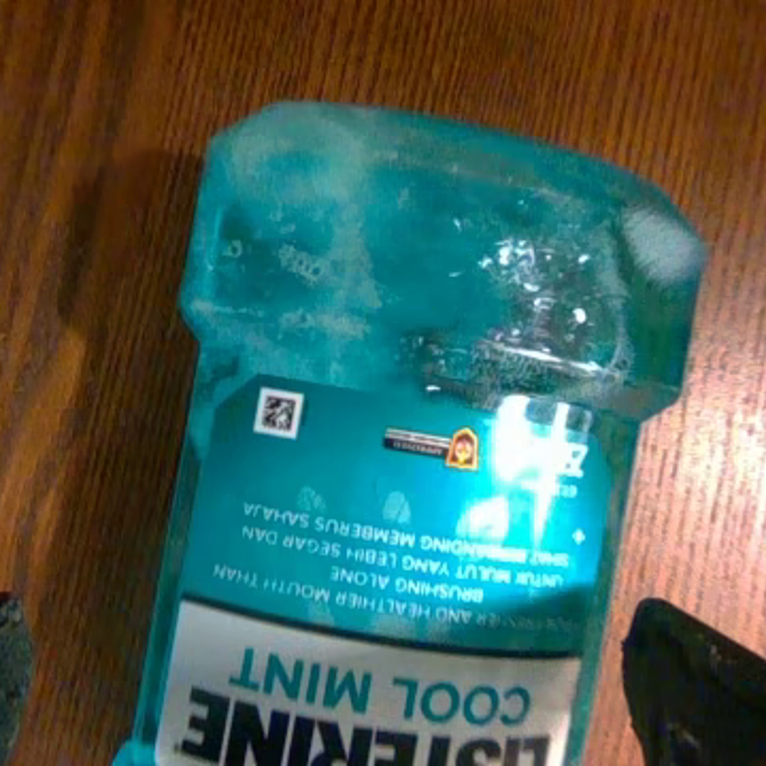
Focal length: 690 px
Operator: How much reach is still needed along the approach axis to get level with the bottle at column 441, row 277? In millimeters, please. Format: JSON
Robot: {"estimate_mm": 17}
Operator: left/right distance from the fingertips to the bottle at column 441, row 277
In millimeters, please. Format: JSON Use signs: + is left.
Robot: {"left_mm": -16}
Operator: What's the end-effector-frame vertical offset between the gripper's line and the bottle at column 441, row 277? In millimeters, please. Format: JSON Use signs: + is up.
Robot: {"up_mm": 46}
